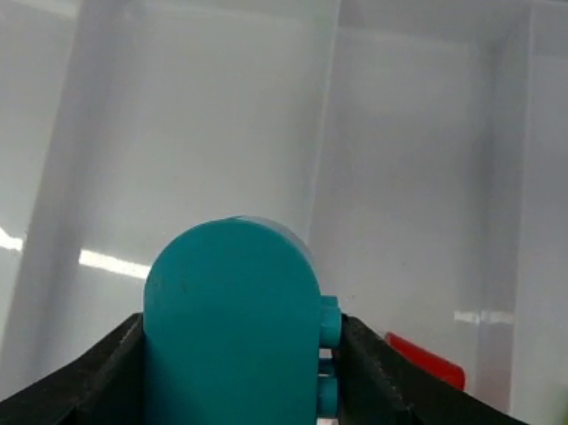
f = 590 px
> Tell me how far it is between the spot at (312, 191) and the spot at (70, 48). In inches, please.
about 4.8 inches
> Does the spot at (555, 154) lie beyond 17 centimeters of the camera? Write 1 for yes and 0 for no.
1
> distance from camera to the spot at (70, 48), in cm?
about 25.3 centimeters
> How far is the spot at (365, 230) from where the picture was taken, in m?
about 0.256 meters
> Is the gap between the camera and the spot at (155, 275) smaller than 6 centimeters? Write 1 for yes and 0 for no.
0
